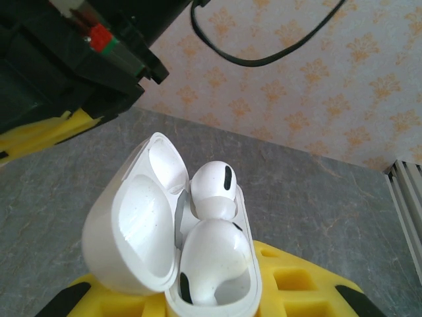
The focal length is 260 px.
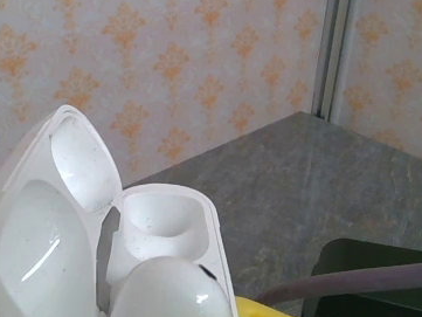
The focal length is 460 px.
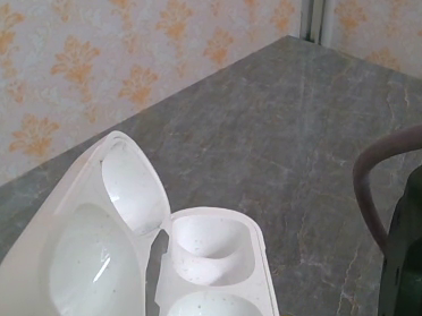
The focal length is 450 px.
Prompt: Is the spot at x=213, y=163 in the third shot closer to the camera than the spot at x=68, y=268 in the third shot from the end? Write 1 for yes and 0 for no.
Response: 0

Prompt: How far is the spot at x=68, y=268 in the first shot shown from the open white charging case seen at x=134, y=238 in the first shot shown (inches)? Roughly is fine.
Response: 14in

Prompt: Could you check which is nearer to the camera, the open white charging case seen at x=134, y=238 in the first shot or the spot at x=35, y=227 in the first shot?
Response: the open white charging case seen at x=134, y=238 in the first shot

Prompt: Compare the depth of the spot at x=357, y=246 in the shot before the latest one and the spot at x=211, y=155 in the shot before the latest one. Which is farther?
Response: the spot at x=211, y=155 in the shot before the latest one

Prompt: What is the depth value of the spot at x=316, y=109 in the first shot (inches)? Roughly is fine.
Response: 23in

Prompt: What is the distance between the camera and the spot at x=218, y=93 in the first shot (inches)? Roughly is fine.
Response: 25in

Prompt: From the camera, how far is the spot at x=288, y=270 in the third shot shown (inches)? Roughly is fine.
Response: 15in

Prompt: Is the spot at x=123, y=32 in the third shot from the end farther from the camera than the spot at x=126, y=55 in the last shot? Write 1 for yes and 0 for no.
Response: 0

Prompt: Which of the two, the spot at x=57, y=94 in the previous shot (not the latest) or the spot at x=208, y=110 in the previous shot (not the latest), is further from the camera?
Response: the spot at x=208, y=110 in the previous shot (not the latest)

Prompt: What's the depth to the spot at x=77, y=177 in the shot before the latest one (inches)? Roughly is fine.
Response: 3in

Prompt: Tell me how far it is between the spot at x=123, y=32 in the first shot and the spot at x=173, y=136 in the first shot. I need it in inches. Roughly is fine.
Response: 19in

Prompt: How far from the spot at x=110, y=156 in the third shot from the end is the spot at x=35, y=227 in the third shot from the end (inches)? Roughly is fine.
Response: 7in

